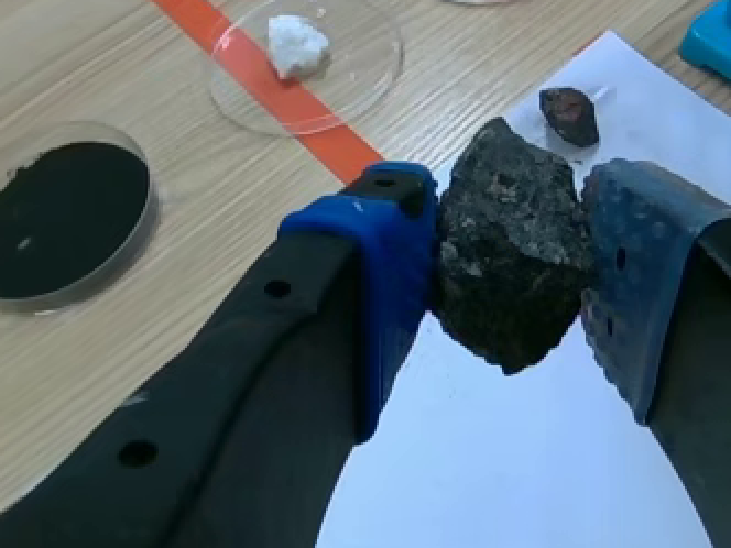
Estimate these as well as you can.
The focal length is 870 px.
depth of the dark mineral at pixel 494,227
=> 11.5cm
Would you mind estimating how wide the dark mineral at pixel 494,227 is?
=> 2.3cm
